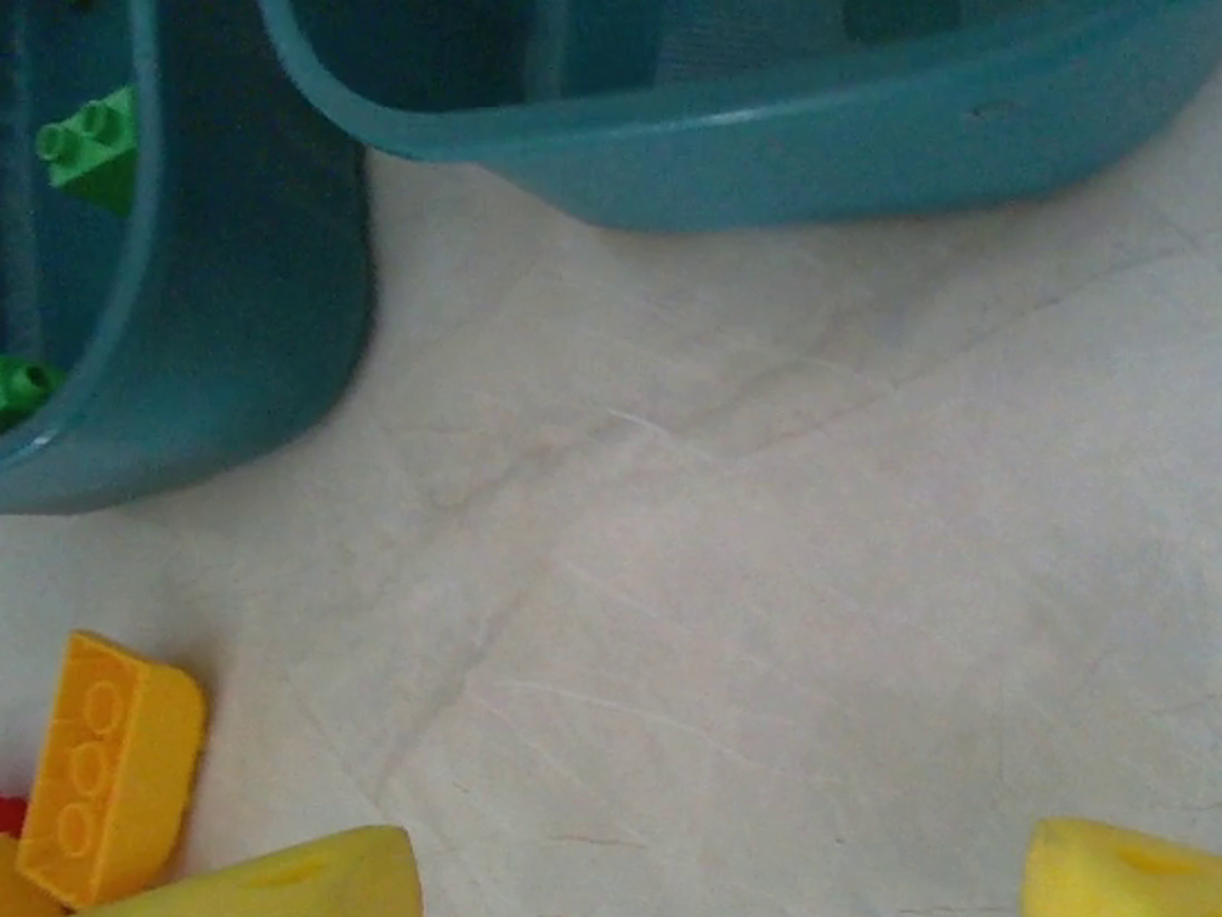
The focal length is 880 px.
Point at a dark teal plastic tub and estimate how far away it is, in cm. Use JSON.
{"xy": [641, 112], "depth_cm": 11.1}
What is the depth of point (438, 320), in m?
0.208
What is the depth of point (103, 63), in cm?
26.7
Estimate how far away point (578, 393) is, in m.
0.191
